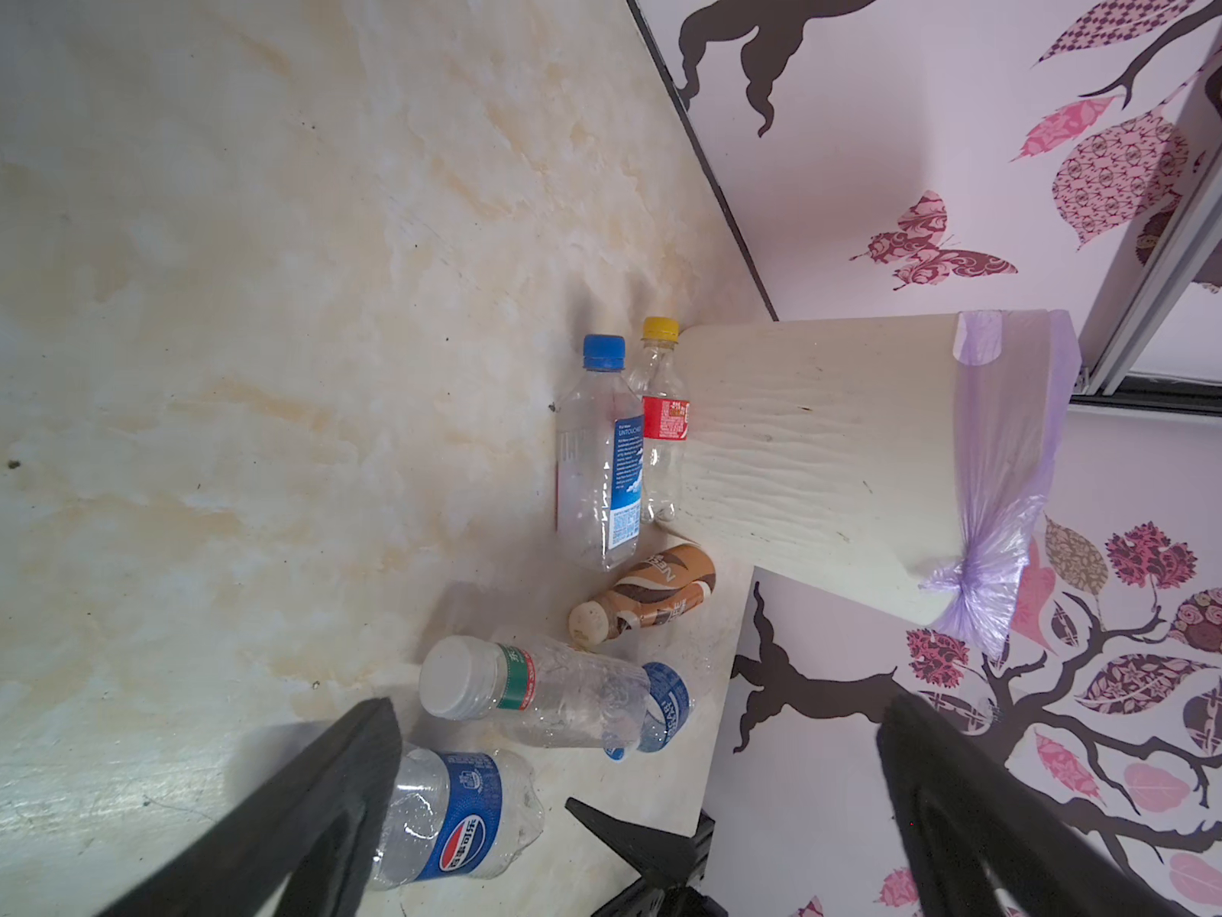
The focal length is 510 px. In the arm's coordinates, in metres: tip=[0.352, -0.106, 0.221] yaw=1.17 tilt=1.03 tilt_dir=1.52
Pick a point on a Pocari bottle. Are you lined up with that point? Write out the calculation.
Pocari bottle: at (467, 816)
Where the gripper would land if lowered straight down: (189, 522)
Error right in the image ≈ 0.085 m
Error up in the image ≈ -0.170 m
Image right, in the arm's axes = (cos(yaw), sin(yaw)) = (cos(1.17), sin(1.17)) = (0.390, 0.921)
Image up, in the arm's axes = (-sin(yaw), cos(yaw)) = (-0.921, 0.390)
Move = error right · image right + error up · image up = 0.085 · (0.390, 0.921) + (-0.170) · (-0.921, 0.390) = (0.190, 0.012) m
Target = tip + move = (0.352, -0.106) + (0.190, 0.012) = (0.542, -0.094) m
Distance to move = √(0.190² + 0.012²) = 0.190 m
Lined up (within 0.02 m)? 0.190 ≥ 0.02, so no
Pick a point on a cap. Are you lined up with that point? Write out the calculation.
Cap: at (605, 348)
Where the gripper would land if lowered straight down: (189, 522)
Error right in the image ≈ 0.230 m
Error up in the image ≈ 0.063 m
Image right, in the arm's axes = (cos(yaw), sin(yaw)) = (cos(1.17), sin(1.17)) = (0.390, 0.921)
Image up, in the arm's axes = (-sin(yaw), cos(yaw)) = (-0.921, 0.390)
Move = error right · image right + error up · image up = 0.230 · (0.390, 0.921) + 0.063 · (-0.921, 0.390) = (0.032, 0.236) m
Target = tip + move = (0.352, -0.106) + (0.032, 0.236) = (0.384, 0.130) m
Distance to move = √(0.032² + 0.236²) = 0.238 m
Lined up (within 0.02 m)? 0.238 ≥ 0.02, so no
